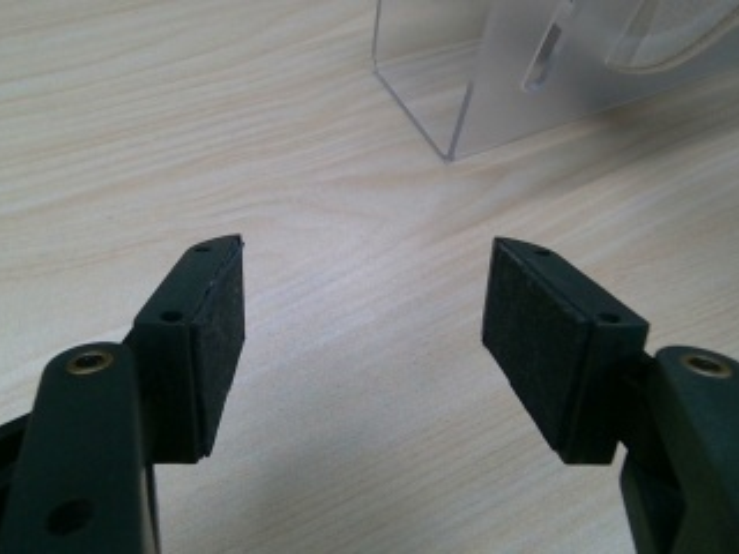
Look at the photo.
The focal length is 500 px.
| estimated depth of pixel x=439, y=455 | 5.6 inches |
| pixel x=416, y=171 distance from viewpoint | 7.8 inches |
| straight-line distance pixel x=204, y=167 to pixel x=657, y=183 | 7.0 inches |
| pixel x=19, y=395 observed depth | 5.4 inches |
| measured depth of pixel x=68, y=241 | 6.5 inches |
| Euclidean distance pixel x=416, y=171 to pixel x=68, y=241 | 5.1 inches |
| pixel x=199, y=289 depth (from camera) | 3.3 inches |
